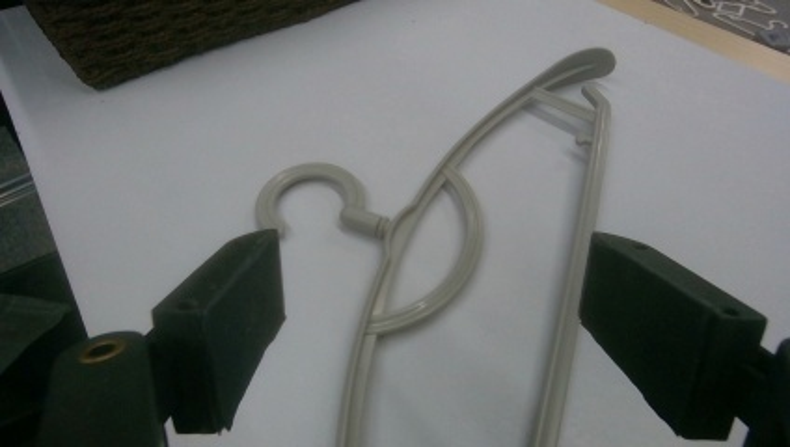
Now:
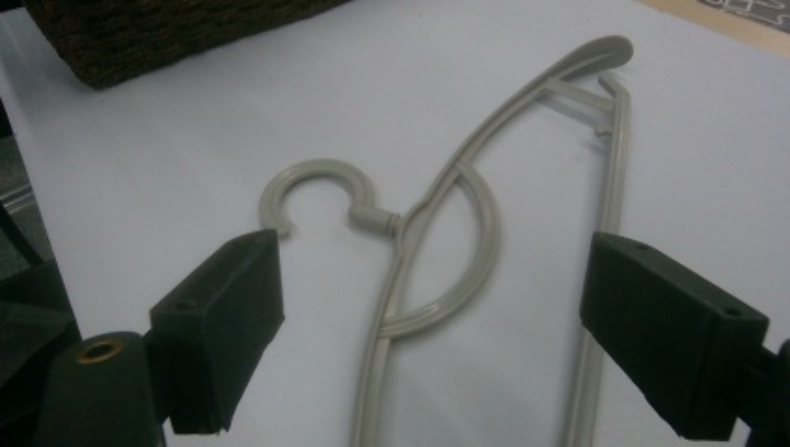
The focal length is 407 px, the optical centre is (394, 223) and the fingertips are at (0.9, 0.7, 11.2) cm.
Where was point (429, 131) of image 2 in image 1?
[419, 137]
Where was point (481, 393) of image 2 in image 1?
[461, 387]
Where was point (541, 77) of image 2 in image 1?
[527, 86]
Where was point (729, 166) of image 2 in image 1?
[701, 176]
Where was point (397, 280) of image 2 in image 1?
[385, 280]
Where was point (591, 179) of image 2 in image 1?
[571, 186]
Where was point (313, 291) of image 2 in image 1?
[306, 290]
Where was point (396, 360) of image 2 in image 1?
[381, 356]
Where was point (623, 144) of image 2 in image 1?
[602, 153]
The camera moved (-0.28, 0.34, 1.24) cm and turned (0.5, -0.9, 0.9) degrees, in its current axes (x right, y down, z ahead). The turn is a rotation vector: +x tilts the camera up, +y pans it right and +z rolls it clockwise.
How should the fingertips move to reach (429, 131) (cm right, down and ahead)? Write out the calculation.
Match in image 1: (419, 137)
Lens distortion: small
Without the rotation = (419, 137) rotated by (-0.5, 0.9, -0.9) degrees = (424, 140)
Shift in y = 140 - 131 = 9 px, too small to triangulate
Depth ≈ 27.6 cm
Right of the camera = (x - centre x) * depth / focal length = (429 - 394) * 27.6 / 407 = 2.4 cm
Down from the camera = (y - centre y) * depth / focal length = (131 - 223) * 27.6 / 407 = -6.2 cm
Offset = (right, down, depth) - fingertips = (2.4, -6.2, 27.6) - (0.9, 0.7, 11.2) = (1.5, -6.9, 16.4) cm
Is that point where the fingertips would close? no
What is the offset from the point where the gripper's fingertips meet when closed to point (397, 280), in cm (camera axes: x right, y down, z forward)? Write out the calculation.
Match in image 1: (385, 280)
Lens distortion: small
Without the rotation = (385, 280) rotated by (-0.5, 0.9, -0.9) degrees = (392, 284)
Shift in x = 392 - 397 = -5 px, too small to triangulate
Depth ≈ 20.6 cm
Right of the camera = (x - centre x) * depth / focal length = (397 - 394) * 20.6 / 407 = 0.2 cm
Down from the camera = (y - centre y) * depth / focal length = (280 - 223) * 20.6 / 407 = 2.9 cm
Offset = (right, down, depth) - fingertips = (0.2, 2.9, 20.6) - (0.9, 0.7, 11.2) = (-0.7, 2.2, 9.4) cm
Is that point where the fingertips would close? no
